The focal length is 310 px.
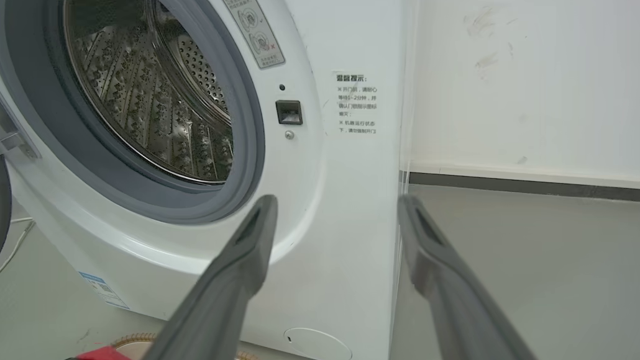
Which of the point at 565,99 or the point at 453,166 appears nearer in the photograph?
the point at 565,99

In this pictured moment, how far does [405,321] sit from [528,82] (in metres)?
0.624

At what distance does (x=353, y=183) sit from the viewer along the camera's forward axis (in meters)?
0.273

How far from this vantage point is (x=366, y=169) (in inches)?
10.24

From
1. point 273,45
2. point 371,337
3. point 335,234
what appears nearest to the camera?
point 273,45

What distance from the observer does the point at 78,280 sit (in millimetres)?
776

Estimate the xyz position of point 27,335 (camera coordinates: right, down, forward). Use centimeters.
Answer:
(-65.0, 34.6, 65.7)

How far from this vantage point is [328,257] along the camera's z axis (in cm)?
34.3

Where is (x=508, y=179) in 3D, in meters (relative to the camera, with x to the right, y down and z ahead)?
(0.538, -0.002, 0.844)

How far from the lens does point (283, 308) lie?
442 mm

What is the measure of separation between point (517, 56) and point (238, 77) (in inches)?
27.66

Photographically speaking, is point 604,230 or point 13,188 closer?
point 13,188

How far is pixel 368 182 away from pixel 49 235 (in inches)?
23.41

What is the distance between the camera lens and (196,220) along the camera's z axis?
1.321ft

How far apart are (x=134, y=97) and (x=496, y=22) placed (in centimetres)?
80.2

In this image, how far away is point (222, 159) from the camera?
2.294ft

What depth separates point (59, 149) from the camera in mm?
410

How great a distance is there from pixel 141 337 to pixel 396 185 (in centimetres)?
45.9

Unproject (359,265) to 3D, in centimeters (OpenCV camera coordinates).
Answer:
(4.3, 9.5, 33.6)

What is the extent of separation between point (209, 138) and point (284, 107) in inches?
20.42

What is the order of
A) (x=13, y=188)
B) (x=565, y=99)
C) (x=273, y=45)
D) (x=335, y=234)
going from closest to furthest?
(x=273, y=45)
(x=335, y=234)
(x=13, y=188)
(x=565, y=99)

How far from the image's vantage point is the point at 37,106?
0.385 metres
